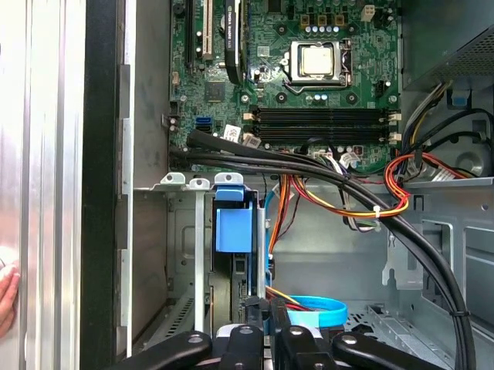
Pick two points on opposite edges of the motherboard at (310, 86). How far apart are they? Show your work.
Physical size ≈ 24.6 cm
Opposite edges: (170, 86), (398, 86)
Size in pixels = 398 - 170 = 228 px
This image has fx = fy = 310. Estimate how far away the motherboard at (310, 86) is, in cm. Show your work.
Distance from the camera = focal length × physical size / size in pixels = 310 × 24.6 / 228 = 33.4 cm
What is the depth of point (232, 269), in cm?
18.9
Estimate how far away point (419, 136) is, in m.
0.326
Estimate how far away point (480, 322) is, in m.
0.242
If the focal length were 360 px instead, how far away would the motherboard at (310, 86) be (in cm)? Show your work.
Distance from the camera = focal length × physical size / size in pixels = 360 × 24.6 / 228 = 38.8 cm
